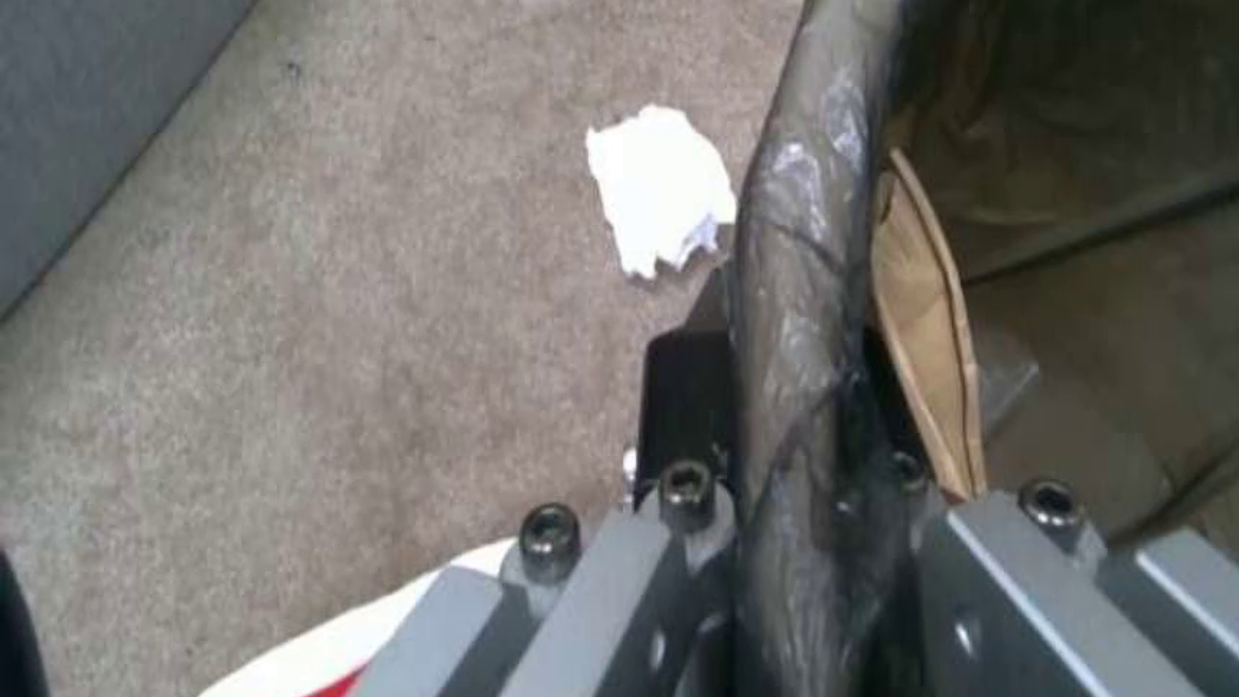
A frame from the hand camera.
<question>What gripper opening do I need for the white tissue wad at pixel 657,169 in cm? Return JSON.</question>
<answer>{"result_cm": 9.0}</answer>
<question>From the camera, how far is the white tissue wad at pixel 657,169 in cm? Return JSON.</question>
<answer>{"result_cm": 51.2}</answer>
